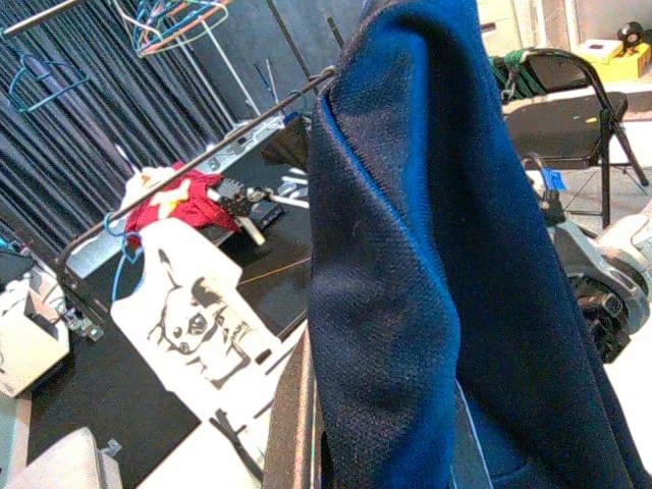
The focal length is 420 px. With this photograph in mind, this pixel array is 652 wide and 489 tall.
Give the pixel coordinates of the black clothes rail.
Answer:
[204,153]

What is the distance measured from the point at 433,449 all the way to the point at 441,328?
0.018 metres

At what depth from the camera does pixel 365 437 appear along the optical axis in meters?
0.060

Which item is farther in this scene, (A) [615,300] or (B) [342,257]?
(A) [615,300]

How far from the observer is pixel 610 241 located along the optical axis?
33.1cm

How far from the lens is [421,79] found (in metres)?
0.066

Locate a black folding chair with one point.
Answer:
[581,111]

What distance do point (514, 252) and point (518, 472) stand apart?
0.053 metres

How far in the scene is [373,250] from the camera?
2.47 inches

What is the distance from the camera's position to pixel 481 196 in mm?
75

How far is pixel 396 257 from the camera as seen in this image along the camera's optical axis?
0.060 metres

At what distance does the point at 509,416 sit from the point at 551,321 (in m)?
0.025

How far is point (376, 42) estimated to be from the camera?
0.064m

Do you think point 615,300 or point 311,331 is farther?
point 615,300

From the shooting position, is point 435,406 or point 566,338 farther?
point 566,338

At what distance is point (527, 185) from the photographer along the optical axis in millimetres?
77

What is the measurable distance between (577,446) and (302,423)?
64mm

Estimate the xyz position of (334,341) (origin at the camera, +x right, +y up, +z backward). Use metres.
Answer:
(0.001, -0.016, -0.065)

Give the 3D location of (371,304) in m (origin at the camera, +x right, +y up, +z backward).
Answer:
(0.006, -0.009, -0.062)
